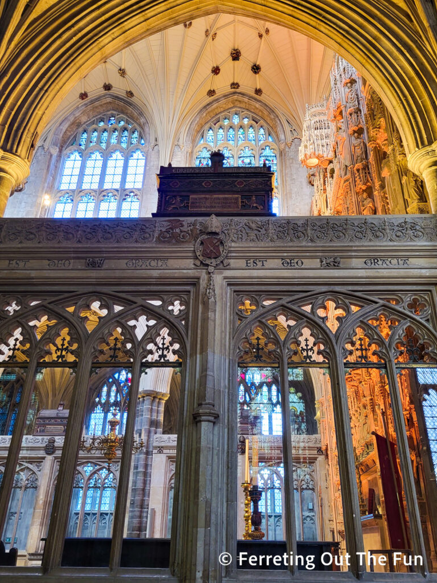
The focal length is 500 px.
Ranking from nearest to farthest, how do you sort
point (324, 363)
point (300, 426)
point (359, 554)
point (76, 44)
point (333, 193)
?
point (359, 554) < point (324, 363) < point (76, 44) < point (333, 193) < point (300, 426)

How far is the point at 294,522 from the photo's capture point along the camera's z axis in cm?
558

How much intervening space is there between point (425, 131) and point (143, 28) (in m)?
6.06

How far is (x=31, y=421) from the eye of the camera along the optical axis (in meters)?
22.9

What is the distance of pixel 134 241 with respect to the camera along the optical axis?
735 cm

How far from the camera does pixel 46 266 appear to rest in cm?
721

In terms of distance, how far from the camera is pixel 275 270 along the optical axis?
6992mm

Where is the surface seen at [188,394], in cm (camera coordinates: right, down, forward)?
(-37, 127, 620)

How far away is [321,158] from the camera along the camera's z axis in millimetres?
17515

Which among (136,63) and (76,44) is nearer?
(76,44)

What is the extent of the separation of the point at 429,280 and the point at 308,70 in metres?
20.2

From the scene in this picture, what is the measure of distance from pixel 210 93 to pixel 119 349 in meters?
21.1

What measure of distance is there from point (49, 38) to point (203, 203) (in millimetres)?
4491

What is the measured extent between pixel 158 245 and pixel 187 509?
11.6 ft

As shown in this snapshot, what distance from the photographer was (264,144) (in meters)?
24.6

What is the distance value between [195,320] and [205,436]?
5.18 feet

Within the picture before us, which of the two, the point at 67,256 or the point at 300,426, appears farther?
the point at 300,426

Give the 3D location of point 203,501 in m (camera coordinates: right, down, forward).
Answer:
(-0.16, 2.28, 5.47)

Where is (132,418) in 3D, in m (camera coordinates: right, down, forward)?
(-1.02, 1.52, 6.01)

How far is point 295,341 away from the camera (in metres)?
6.49

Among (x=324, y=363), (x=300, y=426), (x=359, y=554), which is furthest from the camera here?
(x=300, y=426)

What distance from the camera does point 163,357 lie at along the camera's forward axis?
6500 millimetres

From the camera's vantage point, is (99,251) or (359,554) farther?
(99,251)
